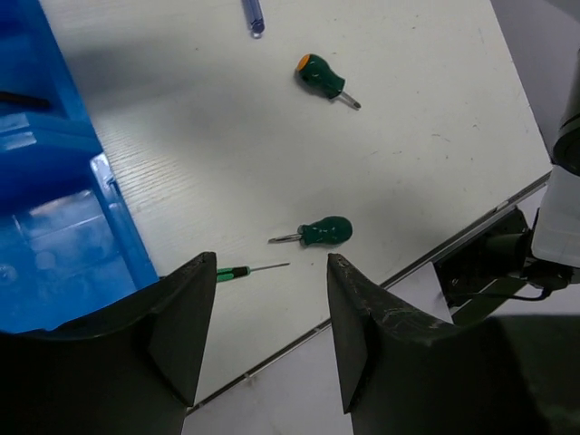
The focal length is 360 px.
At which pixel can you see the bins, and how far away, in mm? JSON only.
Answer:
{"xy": [55, 195], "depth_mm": 324}

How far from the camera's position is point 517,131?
58.7 centimetres

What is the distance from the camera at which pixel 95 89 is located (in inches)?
13.72

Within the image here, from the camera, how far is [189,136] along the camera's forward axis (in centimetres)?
38.0

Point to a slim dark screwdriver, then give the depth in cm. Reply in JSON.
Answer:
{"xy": [245, 270], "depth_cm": 38.6}

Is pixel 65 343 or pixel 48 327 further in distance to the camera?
pixel 48 327

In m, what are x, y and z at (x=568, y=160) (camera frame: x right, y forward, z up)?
(0.183, 0.225, 0.039)

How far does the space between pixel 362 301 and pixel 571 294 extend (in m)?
0.709

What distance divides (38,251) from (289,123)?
0.955 feet

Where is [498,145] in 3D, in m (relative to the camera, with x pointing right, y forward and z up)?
(0.347, 0.567, 0.122)

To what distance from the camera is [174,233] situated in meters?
0.366

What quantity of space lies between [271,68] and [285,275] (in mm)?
246

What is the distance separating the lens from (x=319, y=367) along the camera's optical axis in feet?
1.354

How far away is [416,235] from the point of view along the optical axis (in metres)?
0.487

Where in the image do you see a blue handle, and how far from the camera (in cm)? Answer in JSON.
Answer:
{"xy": [254, 16], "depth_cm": 41.3}

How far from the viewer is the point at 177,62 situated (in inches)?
14.99

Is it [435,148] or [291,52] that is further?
[435,148]

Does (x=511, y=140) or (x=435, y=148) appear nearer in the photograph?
(x=435, y=148)

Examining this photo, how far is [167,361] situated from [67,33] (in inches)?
15.00

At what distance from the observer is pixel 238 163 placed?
15.68 inches
